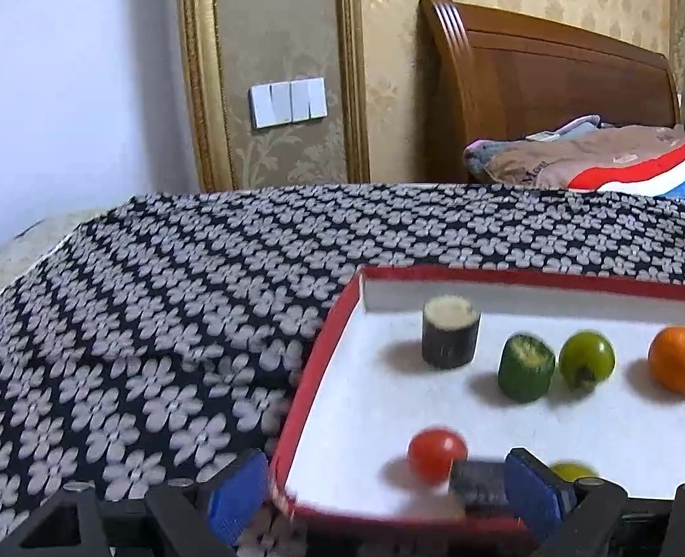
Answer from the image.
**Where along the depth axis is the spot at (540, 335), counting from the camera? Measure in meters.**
About 0.299 m.

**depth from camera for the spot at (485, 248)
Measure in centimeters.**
About 43.3 cm.

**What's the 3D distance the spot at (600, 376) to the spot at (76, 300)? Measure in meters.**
About 0.451 m.

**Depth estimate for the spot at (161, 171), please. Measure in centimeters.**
About 93.8 cm.

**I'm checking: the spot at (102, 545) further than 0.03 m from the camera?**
Yes.

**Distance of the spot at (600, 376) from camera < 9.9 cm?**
No.

